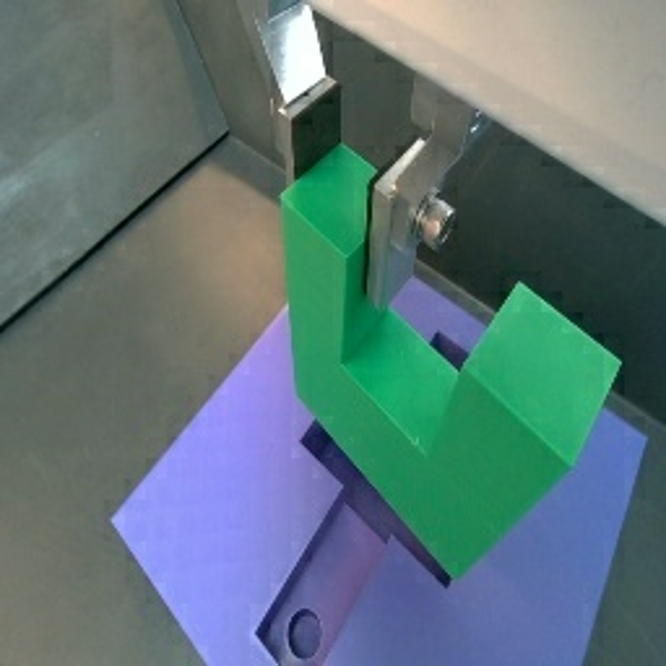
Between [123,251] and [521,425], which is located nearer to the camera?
[521,425]

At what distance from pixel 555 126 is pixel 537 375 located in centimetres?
6.0

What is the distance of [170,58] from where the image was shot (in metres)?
0.459

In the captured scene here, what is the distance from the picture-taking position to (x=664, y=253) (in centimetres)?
25.2

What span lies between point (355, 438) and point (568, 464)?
0.099 metres

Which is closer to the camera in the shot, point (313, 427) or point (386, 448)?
point (386, 448)

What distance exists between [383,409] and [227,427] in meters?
0.136

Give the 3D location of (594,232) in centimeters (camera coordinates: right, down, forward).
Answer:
(18.4, -5.1, 27.4)

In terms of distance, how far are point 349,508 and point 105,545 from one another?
6.89 inches

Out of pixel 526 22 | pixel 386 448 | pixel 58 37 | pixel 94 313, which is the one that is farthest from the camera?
pixel 58 37

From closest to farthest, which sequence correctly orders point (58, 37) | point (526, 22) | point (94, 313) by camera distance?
point (526, 22)
point (94, 313)
point (58, 37)

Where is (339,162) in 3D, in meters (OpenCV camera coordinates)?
(0.005, -0.046, 0.146)

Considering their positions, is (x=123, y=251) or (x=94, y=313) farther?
(x=123, y=251)

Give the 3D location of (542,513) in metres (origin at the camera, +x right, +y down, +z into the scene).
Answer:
(0.122, 0.077, 0.227)

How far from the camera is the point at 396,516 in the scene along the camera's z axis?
26.5 centimetres

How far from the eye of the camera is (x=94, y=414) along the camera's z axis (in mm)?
330

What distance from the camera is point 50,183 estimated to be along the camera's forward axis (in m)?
0.396

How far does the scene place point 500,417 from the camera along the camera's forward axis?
109 mm

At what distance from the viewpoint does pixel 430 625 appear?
204 millimetres

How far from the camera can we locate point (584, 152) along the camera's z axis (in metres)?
0.063

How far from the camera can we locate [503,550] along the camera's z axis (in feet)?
0.719

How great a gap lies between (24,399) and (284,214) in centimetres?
31.9

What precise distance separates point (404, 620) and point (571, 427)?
0.462ft
